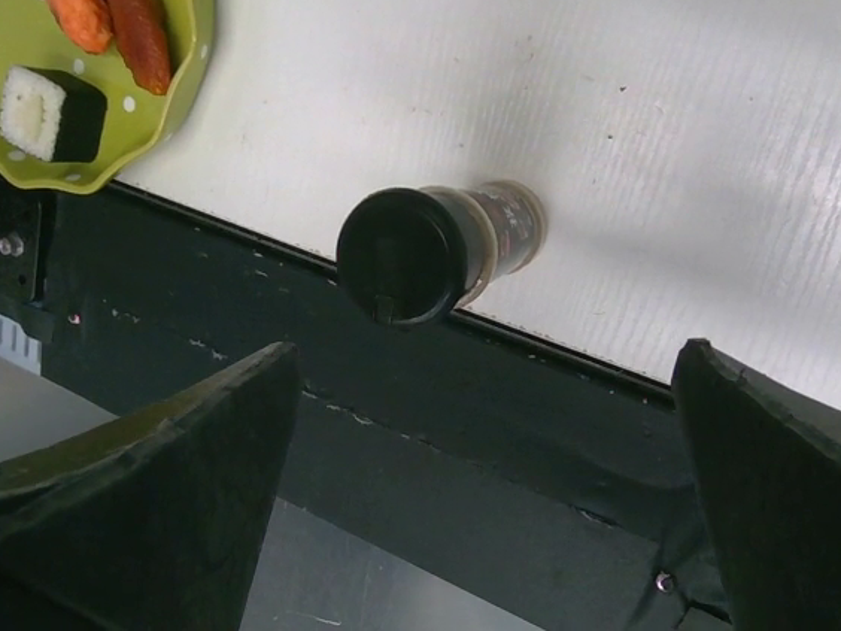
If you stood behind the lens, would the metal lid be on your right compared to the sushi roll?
yes
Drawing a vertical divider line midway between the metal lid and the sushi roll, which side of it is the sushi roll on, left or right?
left
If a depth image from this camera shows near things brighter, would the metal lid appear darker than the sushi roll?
no
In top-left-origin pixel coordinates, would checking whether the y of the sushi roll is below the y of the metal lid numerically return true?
yes
